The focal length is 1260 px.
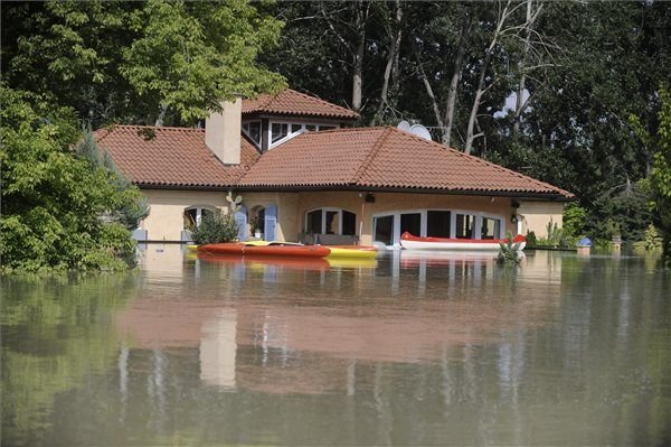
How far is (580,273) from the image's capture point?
36.4m

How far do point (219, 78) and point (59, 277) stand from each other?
23.2ft

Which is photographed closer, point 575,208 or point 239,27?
point 239,27

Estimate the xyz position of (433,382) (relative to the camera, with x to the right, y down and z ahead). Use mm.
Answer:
(1082, 1756, 13945)

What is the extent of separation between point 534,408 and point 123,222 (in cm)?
3153

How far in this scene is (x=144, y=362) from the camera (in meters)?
14.8

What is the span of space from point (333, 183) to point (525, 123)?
1119 inches

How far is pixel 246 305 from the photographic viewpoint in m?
22.8

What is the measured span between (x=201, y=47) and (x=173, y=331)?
13.9m

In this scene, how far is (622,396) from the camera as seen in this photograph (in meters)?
13.4

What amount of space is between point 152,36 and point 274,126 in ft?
91.0

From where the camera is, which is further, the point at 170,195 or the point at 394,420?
the point at 170,195

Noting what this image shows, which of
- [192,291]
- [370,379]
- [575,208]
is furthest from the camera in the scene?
[575,208]

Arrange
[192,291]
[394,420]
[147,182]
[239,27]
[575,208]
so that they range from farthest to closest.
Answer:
[575,208] > [147,182] > [239,27] > [192,291] > [394,420]

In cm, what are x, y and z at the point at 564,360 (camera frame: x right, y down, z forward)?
(292, 174, 1609)

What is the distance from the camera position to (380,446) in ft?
34.9

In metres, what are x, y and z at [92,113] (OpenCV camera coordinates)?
(-12.98, -5.85, 67.31)

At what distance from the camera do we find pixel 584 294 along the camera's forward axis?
91.7ft

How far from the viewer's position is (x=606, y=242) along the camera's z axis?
61.6 m

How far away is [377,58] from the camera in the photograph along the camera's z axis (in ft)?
233

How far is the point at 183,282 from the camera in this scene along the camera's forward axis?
28172 mm

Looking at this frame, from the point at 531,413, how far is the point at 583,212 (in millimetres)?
52231

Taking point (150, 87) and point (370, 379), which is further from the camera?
point (150, 87)
